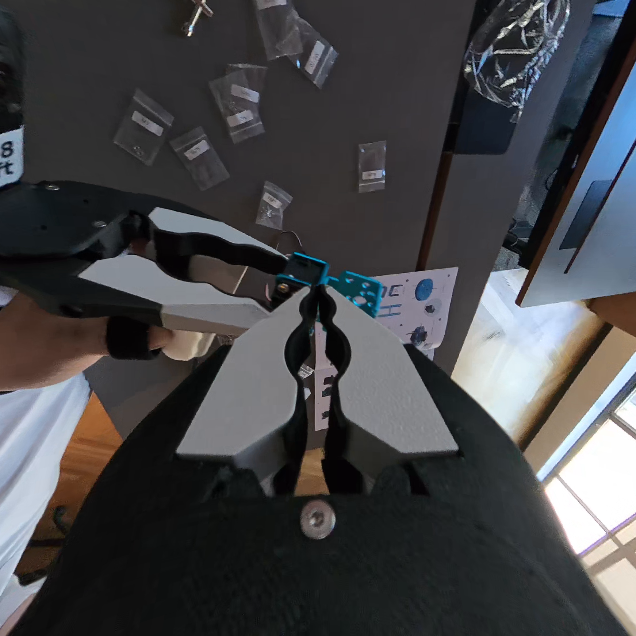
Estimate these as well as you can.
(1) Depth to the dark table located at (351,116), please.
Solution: 14.8 inches
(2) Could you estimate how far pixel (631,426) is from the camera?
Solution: 114.7 inches
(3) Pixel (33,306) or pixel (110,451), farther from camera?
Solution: pixel (110,451)
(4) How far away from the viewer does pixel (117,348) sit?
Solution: 6.3 inches
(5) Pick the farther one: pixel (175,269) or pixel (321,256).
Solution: pixel (321,256)
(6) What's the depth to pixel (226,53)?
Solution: 12.4 inches
